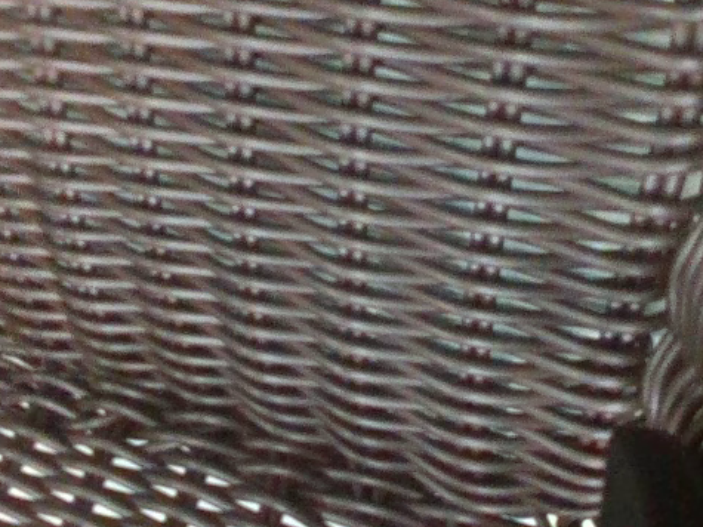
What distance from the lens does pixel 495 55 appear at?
153mm

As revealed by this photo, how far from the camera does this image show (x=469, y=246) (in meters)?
0.17

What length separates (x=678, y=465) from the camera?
0.368 ft

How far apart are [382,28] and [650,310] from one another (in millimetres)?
68

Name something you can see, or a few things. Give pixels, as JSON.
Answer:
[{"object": "woven wall", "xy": [321, 206]}]

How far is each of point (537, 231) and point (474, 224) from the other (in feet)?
0.04

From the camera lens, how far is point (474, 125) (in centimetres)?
15.9

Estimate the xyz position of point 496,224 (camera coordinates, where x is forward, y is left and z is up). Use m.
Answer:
(0.162, -0.026, 0.007)

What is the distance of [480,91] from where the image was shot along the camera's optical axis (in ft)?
0.51

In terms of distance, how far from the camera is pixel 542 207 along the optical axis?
6.22 inches

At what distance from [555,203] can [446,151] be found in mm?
21

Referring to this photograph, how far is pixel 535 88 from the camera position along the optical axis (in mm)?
153

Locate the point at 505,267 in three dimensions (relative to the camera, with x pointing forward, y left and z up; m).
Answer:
(0.164, -0.028, -0.001)

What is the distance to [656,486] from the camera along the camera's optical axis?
0.11 metres

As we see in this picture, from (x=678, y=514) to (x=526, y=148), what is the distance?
73 mm
